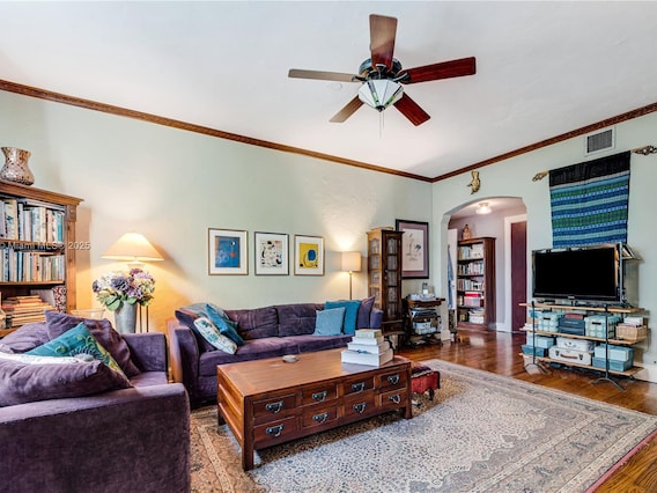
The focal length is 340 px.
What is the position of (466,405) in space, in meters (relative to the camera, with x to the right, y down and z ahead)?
(1.14, 1.33, 2.87)

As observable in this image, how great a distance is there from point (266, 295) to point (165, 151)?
6.84 ft

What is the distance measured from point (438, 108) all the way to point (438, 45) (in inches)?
40.6

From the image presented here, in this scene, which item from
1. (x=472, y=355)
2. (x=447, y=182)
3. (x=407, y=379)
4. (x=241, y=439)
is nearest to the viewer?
(x=241, y=439)

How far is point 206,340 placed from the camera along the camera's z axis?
3052 millimetres

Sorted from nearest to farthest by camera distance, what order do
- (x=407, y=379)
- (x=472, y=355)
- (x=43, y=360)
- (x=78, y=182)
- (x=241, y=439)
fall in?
(x=43, y=360), (x=241, y=439), (x=407, y=379), (x=78, y=182), (x=472, y=355)

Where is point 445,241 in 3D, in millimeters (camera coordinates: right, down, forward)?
(2094, -92, 6168)

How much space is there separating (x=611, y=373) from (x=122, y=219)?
214 inches

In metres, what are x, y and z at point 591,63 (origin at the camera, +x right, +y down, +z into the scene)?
(2.17, -1.51, 2.90)

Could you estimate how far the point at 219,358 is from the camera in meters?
2.98

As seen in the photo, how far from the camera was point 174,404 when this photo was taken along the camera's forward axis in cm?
124

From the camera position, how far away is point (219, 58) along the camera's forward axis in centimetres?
264

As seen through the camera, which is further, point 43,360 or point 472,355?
point 472,355

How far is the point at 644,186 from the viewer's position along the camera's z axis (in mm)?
3773

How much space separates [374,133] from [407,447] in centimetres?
332

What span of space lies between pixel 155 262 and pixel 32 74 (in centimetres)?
196

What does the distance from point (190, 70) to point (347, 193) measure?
2846 millimetres

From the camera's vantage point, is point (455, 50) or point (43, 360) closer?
point (43, 360)

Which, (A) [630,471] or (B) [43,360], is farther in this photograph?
(A) [630,471]

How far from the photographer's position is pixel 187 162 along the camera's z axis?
3.82 metres

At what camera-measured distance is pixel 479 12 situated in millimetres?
2256

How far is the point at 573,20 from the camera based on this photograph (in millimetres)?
2392

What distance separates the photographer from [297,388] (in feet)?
6.81
